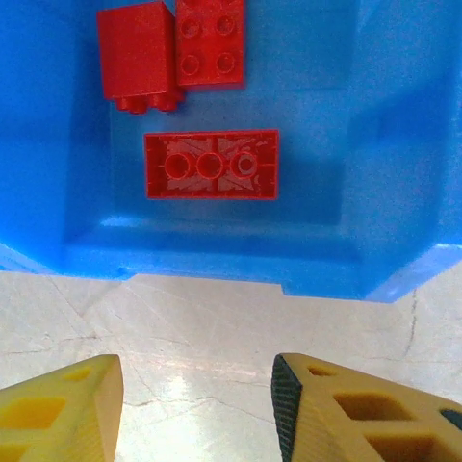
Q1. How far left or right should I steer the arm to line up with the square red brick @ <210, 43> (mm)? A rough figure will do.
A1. 6 right

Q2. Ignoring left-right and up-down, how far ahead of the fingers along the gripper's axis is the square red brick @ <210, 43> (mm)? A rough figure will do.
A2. 126

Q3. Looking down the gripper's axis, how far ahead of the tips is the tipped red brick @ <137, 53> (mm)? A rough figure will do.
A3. 121

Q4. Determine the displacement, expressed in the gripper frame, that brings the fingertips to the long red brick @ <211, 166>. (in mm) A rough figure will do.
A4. 7 right, 21 up, 110 forward

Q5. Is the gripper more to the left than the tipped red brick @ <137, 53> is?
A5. no

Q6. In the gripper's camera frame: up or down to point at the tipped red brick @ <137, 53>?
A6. up

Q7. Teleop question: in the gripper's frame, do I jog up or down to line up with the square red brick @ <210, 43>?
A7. up

